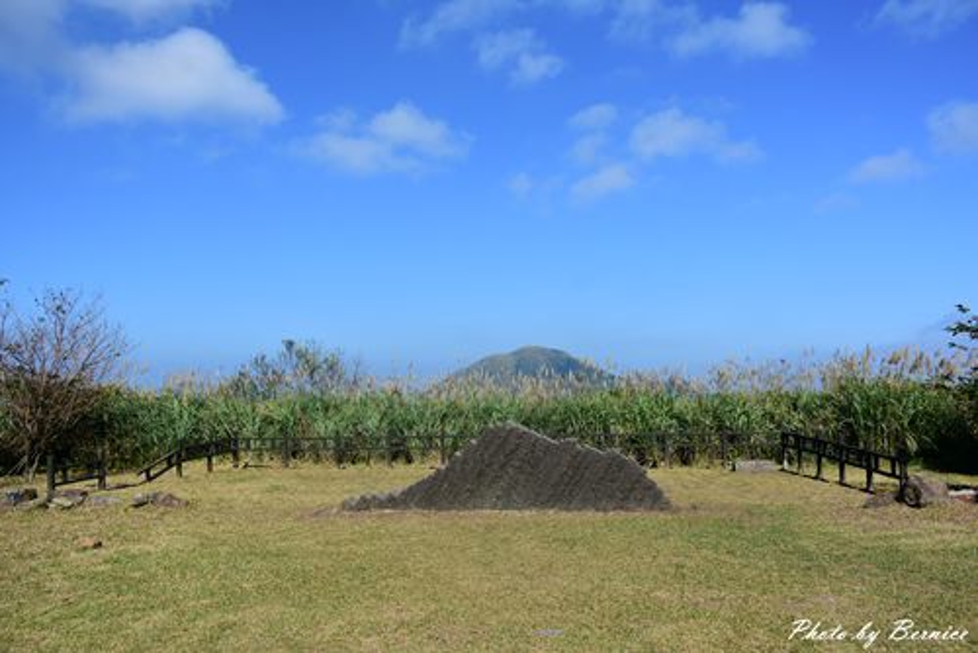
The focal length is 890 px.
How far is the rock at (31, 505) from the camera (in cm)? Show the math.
Opposite edges: (15, 508), (47, 502)
Actual size ≈ 42.4 cm
Size in the image = √((47 - 15)² + (508 - 502)²) = 33 px
Distance from the camera = focal length × actual size / size in the image = 890 × 42.4 / 33 = 1143.5 cm
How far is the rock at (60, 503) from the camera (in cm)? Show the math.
Opposite edges: (49, 502), (76, 504)
Actual size ≈ 35.4 cm
Size in the image = √((76 - 49)² + (504 - 502)²) = 27 px
Distance from the camera = focal length × actual size / size in the image = 890 × 35.4 / 27 = 1166.9 cm
